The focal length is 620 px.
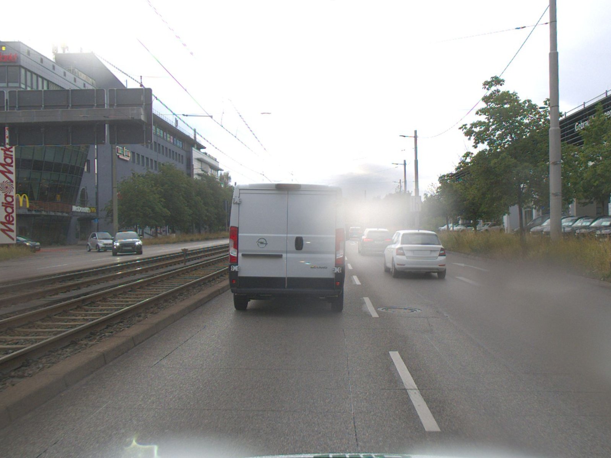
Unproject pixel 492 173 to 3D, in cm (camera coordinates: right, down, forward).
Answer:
(877, -249, 2857)

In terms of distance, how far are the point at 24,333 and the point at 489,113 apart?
23316 mm

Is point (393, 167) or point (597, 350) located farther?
point (393, 167)

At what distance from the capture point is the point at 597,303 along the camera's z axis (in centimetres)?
1278

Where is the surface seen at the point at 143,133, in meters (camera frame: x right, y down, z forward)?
(-8.36, -4.74, 32.26)

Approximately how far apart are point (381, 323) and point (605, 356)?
345 cm

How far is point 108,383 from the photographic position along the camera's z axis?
20.2 ft

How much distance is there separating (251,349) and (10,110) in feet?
96.9

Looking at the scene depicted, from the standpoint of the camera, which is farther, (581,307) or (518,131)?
(518,131)

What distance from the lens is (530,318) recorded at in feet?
35.4

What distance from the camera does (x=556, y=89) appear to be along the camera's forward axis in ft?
81.3

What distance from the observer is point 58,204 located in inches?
2864

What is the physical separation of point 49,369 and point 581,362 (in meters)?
6.04

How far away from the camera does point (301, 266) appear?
9.92 meters

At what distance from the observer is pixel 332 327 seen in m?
9.65

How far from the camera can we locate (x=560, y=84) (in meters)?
24.9

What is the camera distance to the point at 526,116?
28827 mm

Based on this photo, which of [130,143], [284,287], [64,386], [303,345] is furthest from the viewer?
[130,143]

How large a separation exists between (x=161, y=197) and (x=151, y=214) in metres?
2.61

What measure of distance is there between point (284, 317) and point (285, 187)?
2.19m

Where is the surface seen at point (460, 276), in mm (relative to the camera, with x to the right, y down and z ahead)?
(4969, 1442, 19609)

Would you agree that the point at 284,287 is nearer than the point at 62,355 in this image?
No

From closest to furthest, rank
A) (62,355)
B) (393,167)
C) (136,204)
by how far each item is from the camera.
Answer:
(62,355) → (393,167) → (136,204)
